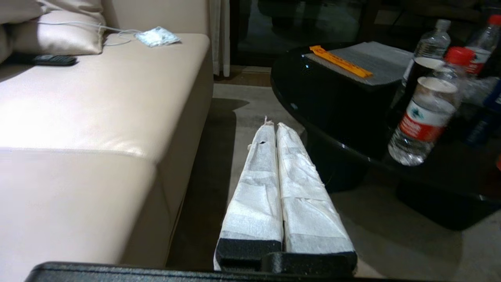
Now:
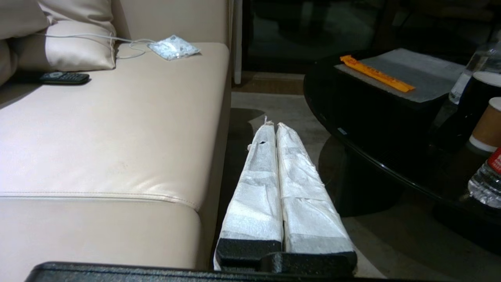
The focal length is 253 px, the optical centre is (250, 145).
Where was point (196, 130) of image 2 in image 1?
[165, 103]
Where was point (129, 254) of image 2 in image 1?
[92, 188]
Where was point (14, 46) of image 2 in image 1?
[10, 31]
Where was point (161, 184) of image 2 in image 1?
[127, 141]
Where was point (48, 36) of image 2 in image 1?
[41, 23]
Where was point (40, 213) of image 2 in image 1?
[23, 159]
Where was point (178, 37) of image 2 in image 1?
[163, 28]
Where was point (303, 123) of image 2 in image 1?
[284, 114]
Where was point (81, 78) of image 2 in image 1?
[68, 60]
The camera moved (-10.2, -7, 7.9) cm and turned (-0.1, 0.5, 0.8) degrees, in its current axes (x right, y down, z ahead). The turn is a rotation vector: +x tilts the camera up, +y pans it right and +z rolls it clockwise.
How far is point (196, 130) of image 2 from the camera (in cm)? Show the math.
In image 1: (165, 103)
Lens distortion: small
Without the rotation = (165, 103) rotated by (0.1, -0.5, -0.8) degrees = (162, 104)
Shift in x = 162 - 196 = -34 px
Pixels from centre = 162 - 250 = -88 px
Depth = (focal length × move right - pixels from centre × move ahead) / shift = (253 × (-10.2) - (-88) × 7.9) / (-34) = (-2580.6 - (-695.2)) / (-34) = -1885.4 / (-34) = 55.5 cm
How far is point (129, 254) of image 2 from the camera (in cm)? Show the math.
In image 1: (92, 188)
Lens distortion: small
Without the rotation = (92, 188) rotated by (0.1, -0.5, -0.8) degrees = (90, 190)
Shift in y = 190 - 254 = -64 px
Pixels from centre = 190 - 145 = 45 px
Depth = (focal length × move down - pixels from centre × move ahead) / shift = (253 × (-7) - 45 × 7.9) / (-64) = (-1771 - 355.5) / (-64) = -2126.5 / (-64) = 33.2 cm
